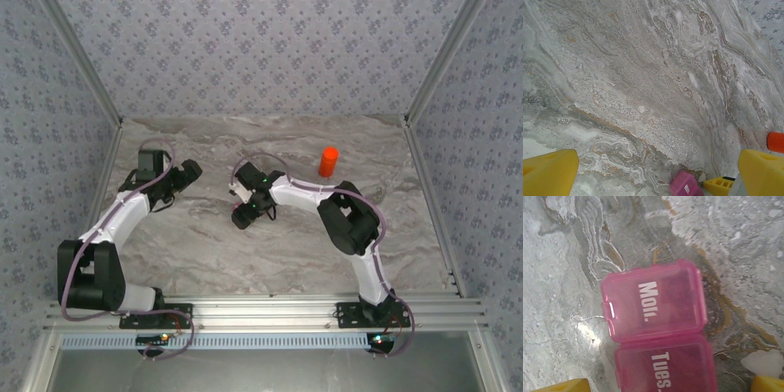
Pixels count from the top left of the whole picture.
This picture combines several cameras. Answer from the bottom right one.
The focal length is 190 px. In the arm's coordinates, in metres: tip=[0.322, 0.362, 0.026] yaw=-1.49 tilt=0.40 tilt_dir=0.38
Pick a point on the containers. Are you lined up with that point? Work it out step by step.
Containers: pixel (658, 343)
Spot straight below the gripper: (670, 386)
Error right in the picture ~ -0.003 m
Error up in the picture ~ 0.024 m
Picture right, in the arm's axes = (cos(yaw), sin(yaw)) = (cos(-1.49), sin(-1.49)) = (0.081, -0.997)
Picture up, in the arm's axes = (-sin(yaw), cos(yaw)) = (0.997, 0.081)
Move = error right * picture right + error up * picture up = -0.003 * (0.081, -0.997) + 0.024 * (0.997, 0.081) = (0.024, 0.005) m
Goal = tip + move = (0.322, 0.362) + (0.024, 0.005) = (0.346, 0.367) m
Distance to move = sqrt(0.024**2 + 0.005**2) = 0.025 m
Lined up (within 0.02 m)? 0.025 >= 0.02, so no
